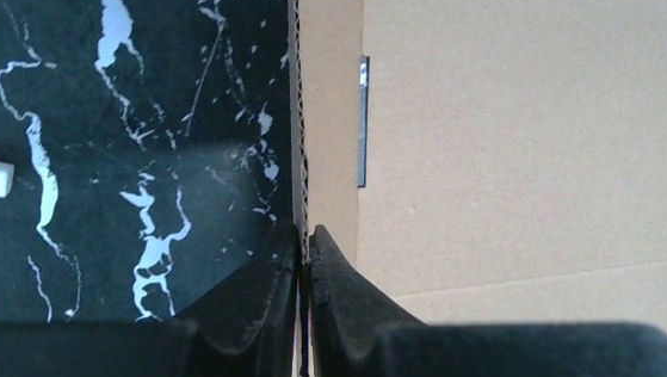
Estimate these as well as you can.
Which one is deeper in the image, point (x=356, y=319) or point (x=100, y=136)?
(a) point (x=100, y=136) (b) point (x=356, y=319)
a
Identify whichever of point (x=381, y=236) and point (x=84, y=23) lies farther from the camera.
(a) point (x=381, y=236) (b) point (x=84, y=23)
a
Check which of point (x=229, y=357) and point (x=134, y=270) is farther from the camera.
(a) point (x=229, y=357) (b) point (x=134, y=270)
b
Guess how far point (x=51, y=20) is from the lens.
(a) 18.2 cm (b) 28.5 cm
a
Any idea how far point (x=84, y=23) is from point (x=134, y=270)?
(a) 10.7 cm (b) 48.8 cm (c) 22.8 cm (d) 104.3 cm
a
